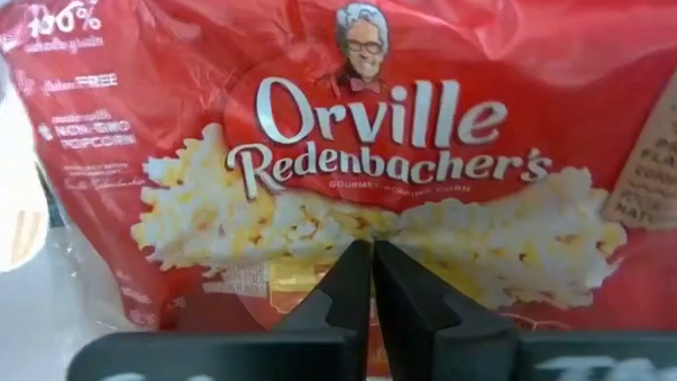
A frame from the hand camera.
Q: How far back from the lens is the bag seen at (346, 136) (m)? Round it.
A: Its depth is about 0.09 m.
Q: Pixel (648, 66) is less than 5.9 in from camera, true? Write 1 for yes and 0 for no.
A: 1
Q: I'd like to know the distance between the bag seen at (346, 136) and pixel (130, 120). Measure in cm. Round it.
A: My estimate is 5 cm.
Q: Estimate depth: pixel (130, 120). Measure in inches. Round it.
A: Maybe 3 in.
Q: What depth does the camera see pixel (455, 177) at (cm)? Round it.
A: Around 9 cm.
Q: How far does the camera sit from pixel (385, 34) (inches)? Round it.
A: Depth: 3 in.
